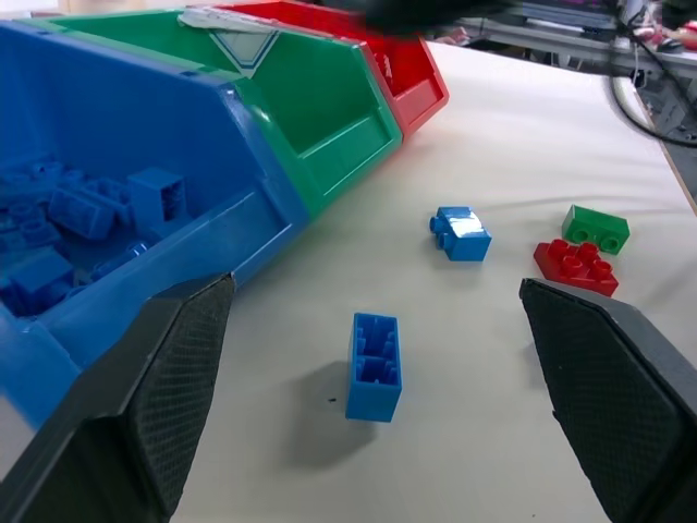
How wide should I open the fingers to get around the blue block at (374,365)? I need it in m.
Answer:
About 0.016 m across.
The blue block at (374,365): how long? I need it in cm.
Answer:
I'd guess 3.6 cm.
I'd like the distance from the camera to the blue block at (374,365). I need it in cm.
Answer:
About 14.6 cm.
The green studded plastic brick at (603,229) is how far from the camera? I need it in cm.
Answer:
Depth: 25.4 cm.
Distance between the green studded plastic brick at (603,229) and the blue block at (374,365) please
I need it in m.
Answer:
Approximately 0.189 m.
